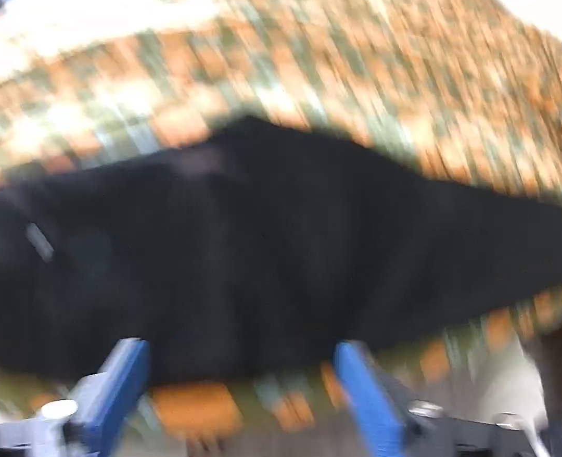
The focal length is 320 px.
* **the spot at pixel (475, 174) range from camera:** 38.3 cm
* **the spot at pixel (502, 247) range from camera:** 32.3 cm
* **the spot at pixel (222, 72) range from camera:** 39.4 cm
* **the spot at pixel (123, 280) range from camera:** 21.1 cm
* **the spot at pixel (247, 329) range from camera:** 21.9 cm
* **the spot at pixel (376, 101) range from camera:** 42.5 cm
